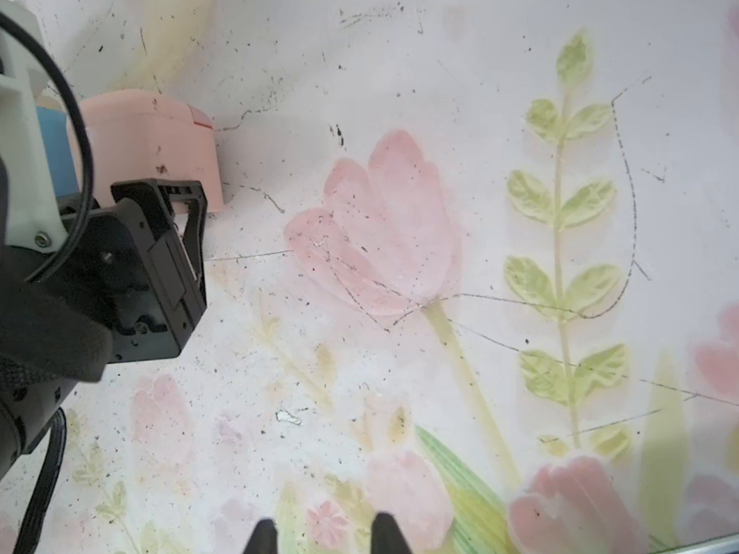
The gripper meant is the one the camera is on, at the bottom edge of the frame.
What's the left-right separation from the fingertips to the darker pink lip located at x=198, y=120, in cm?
left: 7.6 centimetres
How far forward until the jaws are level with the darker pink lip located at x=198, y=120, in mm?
about 236 millimetres
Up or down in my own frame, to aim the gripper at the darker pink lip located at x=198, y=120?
up
